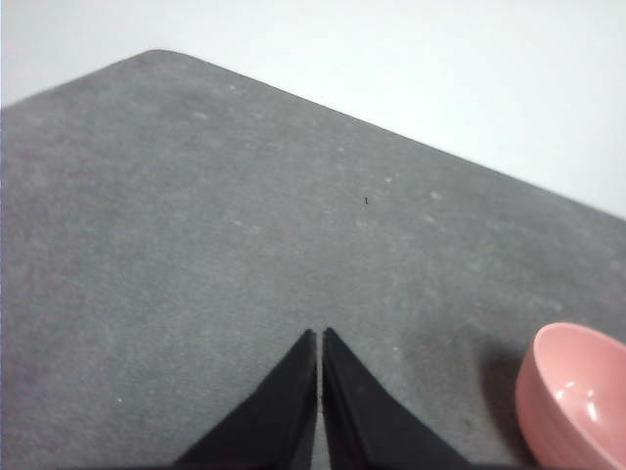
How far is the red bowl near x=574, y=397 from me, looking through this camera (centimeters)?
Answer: 30.8
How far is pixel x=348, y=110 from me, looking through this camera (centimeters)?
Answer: 70.0
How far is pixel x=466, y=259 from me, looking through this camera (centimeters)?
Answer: 44.9
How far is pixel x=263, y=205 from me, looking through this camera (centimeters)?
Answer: 40.1
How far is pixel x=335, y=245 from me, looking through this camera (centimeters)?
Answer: 38.8
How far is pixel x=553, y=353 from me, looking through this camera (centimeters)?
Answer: 29.8
